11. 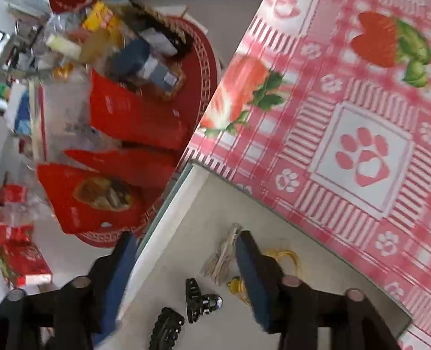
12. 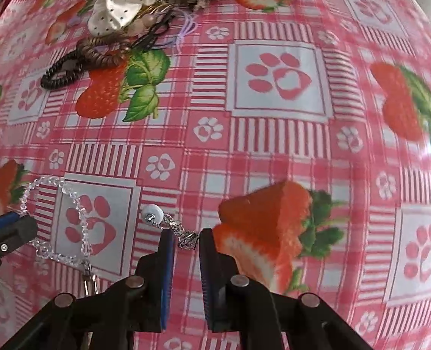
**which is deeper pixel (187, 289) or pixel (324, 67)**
pixel (324, 67)

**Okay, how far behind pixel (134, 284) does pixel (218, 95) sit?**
0.084 metres

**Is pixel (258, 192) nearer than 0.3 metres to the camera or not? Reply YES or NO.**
YES

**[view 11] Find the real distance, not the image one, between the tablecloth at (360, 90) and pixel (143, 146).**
0.339 metres

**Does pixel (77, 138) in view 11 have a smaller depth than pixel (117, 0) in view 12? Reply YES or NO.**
NO

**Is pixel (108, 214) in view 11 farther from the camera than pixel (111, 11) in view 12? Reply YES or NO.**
YES

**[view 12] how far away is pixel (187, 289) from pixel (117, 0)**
0.243 metres

